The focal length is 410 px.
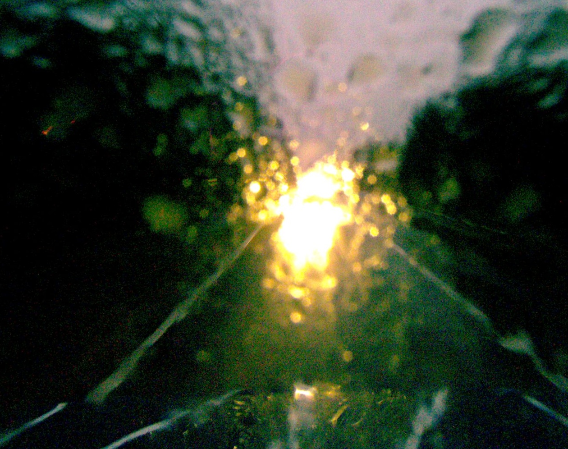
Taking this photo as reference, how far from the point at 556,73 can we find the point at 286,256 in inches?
752

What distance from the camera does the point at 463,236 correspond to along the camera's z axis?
1073 cm

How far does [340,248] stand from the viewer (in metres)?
9.27

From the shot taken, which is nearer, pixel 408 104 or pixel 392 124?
pixel 392 124

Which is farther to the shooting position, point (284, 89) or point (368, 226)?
point (284, 89)

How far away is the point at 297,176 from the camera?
62404mm

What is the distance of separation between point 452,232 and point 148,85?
1535 centimetres

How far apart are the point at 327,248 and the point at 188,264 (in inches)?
119

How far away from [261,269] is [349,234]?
430cm

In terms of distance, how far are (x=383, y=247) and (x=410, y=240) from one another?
115 centimetres

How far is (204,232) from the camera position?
14.1 meters

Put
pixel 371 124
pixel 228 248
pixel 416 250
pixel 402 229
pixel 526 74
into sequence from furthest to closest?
pixel 526 74 > pixel 402 229 > pixel 228 248 > pixel 416 250 > pixel 371 124

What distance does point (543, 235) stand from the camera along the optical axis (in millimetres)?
10229

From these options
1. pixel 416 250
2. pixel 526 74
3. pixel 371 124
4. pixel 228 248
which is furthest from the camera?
pixel 526 74

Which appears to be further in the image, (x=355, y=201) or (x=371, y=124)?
(x=355, y=201)

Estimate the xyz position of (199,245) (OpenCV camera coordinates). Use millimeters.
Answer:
(-2319, 555, 11530)

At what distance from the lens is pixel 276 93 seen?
26.0 metres

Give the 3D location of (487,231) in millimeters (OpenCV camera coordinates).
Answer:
(5913, 215, 11648)

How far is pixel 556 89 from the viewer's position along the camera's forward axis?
62.2ft

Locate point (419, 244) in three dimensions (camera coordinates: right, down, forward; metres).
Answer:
(3.19, 0.46, 9.60)

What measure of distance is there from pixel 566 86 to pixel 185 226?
19944 mm

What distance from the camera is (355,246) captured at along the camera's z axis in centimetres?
949

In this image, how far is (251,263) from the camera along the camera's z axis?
26.8 ft
